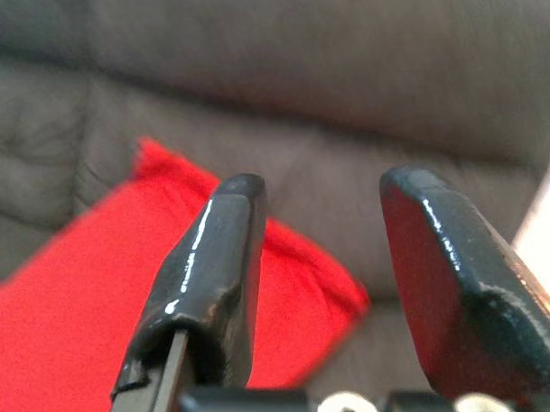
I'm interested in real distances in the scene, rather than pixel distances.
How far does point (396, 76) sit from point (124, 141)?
413 millimetres

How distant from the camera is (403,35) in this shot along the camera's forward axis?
0.369 meters

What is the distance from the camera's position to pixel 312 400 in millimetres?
53

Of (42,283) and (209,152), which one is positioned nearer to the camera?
(42,283)

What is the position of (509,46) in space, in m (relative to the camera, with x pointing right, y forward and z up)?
(0.228, 0.346, 0.155)

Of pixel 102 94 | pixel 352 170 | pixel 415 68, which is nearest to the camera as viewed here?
pixel 415 68

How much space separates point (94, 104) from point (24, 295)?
13.58 inches

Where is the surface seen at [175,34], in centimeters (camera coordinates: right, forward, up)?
(-13.0, 47.0, 22.5)

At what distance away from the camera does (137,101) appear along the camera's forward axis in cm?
55.3

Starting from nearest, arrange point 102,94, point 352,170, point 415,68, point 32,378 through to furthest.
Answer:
point 32,378 → point 415,68 → point 352,170 → point 102,94

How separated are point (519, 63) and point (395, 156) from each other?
0.149 metres

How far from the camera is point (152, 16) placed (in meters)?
0.474

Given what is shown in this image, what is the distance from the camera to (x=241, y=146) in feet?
1.622

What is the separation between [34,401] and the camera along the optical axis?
1.006ft

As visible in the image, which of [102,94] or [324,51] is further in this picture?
[102,94]

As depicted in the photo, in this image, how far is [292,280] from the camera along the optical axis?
1.431 ft

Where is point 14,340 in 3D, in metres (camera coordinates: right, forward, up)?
(-0.246, 0.342, -0.127)

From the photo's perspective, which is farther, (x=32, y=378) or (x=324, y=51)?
(x=324, y=51)

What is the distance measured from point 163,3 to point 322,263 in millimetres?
388

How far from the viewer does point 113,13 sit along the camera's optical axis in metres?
0.507

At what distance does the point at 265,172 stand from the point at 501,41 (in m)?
0.294

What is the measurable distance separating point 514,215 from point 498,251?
0.424 m

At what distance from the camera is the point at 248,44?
0.434 meters
